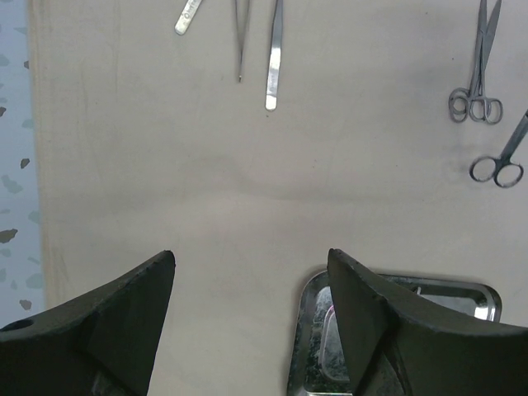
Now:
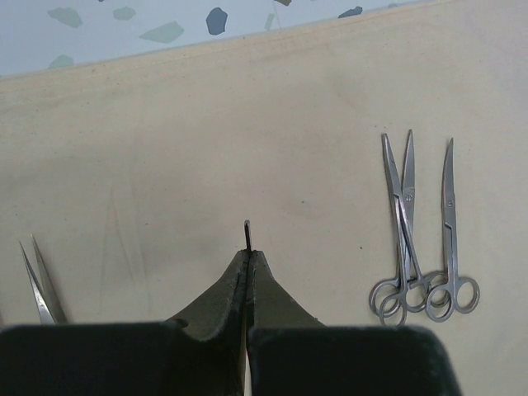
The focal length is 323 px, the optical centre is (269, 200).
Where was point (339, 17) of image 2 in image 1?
out of view
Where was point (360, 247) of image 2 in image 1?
[452, 58]
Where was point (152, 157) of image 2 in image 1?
out of view
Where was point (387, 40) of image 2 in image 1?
out of view
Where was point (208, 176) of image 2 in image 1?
out of view
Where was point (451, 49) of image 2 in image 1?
out of view
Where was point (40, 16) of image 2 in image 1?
out of view
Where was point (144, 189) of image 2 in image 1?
out of view
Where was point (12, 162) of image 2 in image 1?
out of view
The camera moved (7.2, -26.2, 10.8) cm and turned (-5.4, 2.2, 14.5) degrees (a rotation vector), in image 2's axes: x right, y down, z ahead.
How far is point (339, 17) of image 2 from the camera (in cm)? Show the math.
Match in image 1: out of view, so can't triangulate
Depth by eye ≈ 20.3 cm
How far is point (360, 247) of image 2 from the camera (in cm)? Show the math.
Match in image 1: (452, 58)
Lens distortion: small
Without the rotation = (452, 58) rotated by (5.4, -2.2, -14.5) degrees = (399, -19)
Shift in y = -19 - 247 = -266 px
Pixels from centre = -19 - 200 = -219 px
Depth = (focal length × move down - pixels from centre × move ahead) / shift = (323 × (-26.2) - (-219) × 10.8) / (-266) = (-8462.6 - (-2365.2)) / (-266) = -6097.4 / (-266) = 22.9 cm
